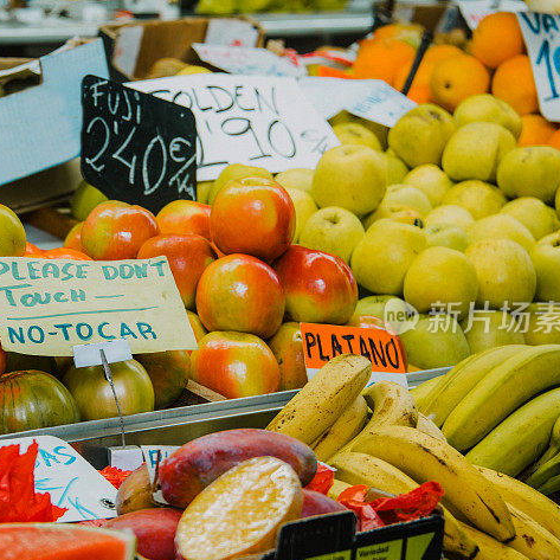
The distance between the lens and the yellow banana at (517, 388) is 4 feet.
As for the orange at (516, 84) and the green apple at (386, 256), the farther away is the orange.
